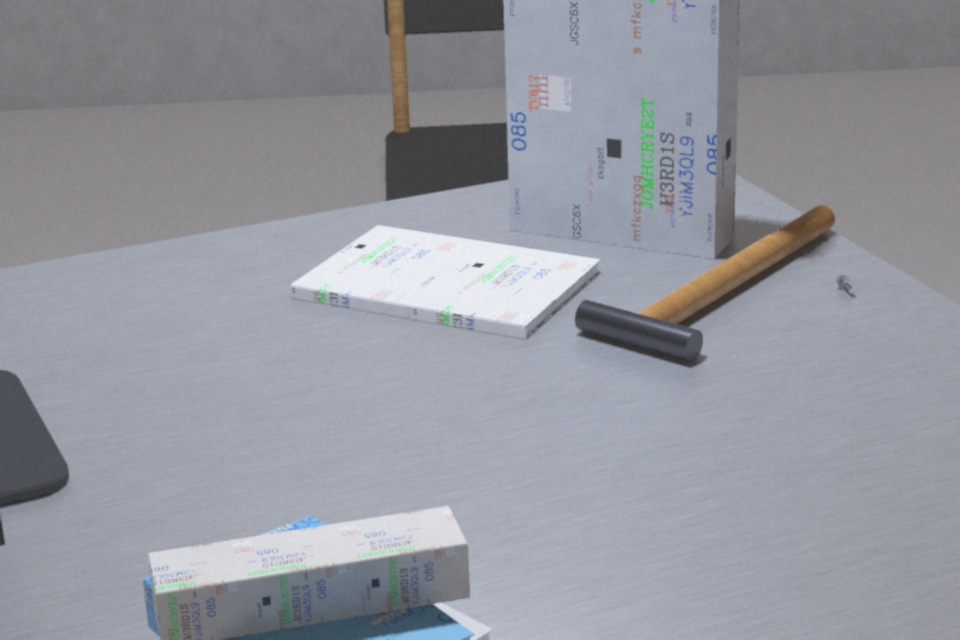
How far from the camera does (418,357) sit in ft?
5.097

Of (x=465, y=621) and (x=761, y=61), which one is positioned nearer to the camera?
(x=465, y=621)

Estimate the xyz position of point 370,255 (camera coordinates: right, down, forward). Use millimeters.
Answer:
(-101, -59, 1731)

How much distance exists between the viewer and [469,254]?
1725mm

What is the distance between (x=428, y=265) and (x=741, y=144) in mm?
2985

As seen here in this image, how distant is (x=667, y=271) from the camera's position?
1.705 m

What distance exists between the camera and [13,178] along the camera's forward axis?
453.2 centimetres

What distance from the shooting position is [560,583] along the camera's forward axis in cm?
122.7

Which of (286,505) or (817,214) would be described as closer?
(286,505)

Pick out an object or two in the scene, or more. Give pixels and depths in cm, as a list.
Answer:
- box (309, 576): 107.5 cm

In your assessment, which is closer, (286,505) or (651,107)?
(286,505)

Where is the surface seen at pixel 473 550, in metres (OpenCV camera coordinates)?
(-0.004, 0.156, 1.269)

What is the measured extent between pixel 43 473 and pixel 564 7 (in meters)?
0.646

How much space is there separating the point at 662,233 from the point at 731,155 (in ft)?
0.313

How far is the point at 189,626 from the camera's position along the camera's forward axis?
106.8 centimetres

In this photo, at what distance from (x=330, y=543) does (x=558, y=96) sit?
736 mm

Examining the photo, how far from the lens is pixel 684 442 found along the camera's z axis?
140.1 centimetres

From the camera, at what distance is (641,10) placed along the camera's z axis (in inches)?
65.51
